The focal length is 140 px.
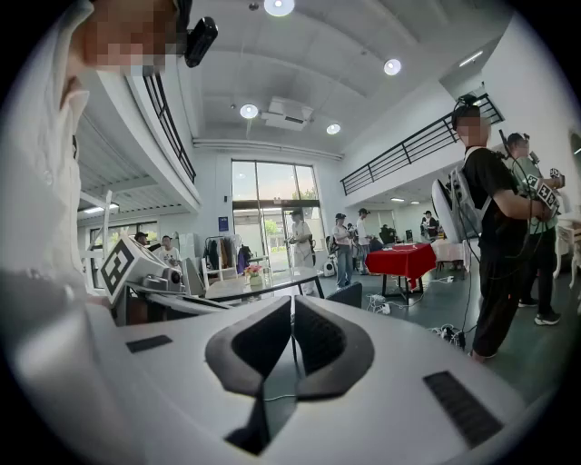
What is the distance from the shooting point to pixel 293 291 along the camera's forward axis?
2.916 metres

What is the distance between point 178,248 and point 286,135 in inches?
221.18

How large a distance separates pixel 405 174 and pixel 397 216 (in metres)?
4.040

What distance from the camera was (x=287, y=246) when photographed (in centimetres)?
505.3

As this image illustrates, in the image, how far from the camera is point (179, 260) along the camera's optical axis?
2354 mm

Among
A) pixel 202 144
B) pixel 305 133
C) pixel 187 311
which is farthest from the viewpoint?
pixel 305 133

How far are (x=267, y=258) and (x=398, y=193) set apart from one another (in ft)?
19.203

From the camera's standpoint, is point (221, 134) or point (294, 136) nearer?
point (221, 134)

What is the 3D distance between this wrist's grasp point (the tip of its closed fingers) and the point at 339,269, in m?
2.805

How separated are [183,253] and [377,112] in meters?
7.949

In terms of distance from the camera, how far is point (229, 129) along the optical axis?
4345mm

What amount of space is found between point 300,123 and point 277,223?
3.555 metres

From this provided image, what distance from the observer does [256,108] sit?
127.50 inches

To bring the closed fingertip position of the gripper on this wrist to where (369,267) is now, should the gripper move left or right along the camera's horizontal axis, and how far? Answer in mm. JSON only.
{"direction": "right", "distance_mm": 1239}

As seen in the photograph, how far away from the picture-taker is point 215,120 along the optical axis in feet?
12.462

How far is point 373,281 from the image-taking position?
2660mm

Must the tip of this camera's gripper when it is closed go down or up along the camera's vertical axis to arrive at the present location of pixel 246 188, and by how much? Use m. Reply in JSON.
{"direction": "up", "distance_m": 1.493}

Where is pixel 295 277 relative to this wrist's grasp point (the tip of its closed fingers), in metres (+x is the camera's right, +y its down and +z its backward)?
(0.050, 0.460, -1.274)

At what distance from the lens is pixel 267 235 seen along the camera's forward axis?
15.898ft

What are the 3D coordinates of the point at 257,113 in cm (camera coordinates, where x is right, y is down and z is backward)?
(-113.9, -383.6, -374.7)

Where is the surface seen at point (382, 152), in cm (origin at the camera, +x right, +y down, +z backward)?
(330.3, -275.7, -405.0)

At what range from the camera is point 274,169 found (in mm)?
5281

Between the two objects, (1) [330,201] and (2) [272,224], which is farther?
(1) [330,201]

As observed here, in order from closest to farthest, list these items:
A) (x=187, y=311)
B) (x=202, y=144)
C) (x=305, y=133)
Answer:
(x=187, y=311) < (x=202, y=144) < (x=305, y=133)

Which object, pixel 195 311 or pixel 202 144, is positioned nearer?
pixel 195 311

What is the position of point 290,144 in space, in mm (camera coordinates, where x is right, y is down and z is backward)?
(-16, -3428, -5129)

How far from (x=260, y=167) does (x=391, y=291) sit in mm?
5529
